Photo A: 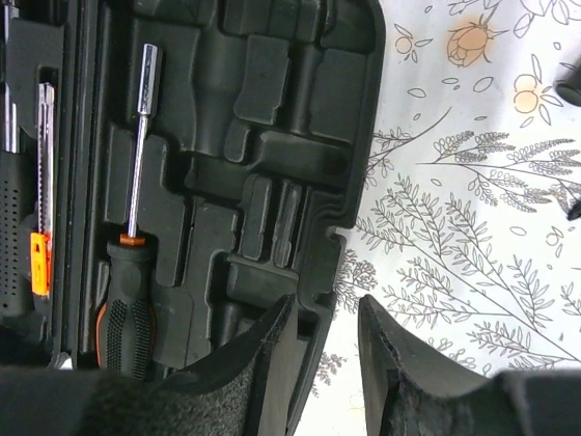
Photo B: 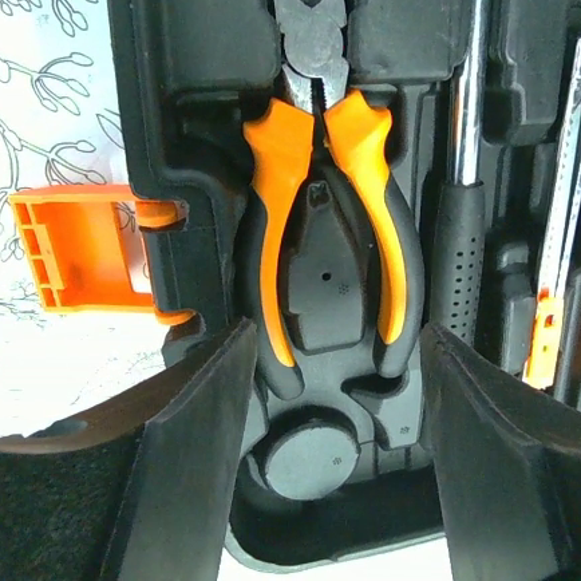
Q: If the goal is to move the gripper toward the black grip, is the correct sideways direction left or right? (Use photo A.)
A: Left
